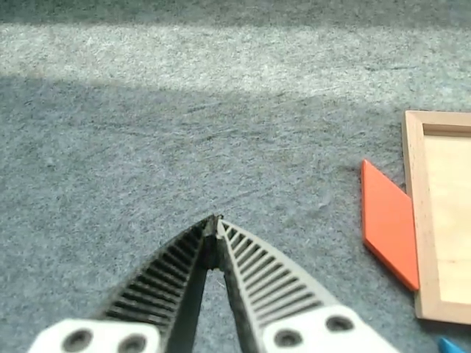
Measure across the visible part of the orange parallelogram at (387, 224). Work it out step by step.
True size ≈ 2.6 cm
Edge pixels: (362, 226), (413, 223)
Size in pixels = √((413 - 362)² + (226 - 223)²) = 51 px
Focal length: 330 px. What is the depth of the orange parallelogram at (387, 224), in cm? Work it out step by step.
Depth = focal length × true size / size in pixels = 330 × 2.6 / 51 = 16.8 cm
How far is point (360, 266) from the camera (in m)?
0.179
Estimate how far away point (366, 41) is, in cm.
24.2
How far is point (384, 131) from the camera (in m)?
0.211
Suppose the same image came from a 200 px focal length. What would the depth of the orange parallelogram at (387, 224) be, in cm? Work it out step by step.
Depth = focal length × true size / size in pixels = 200 × 2.6 / 51 = 10.2 cm
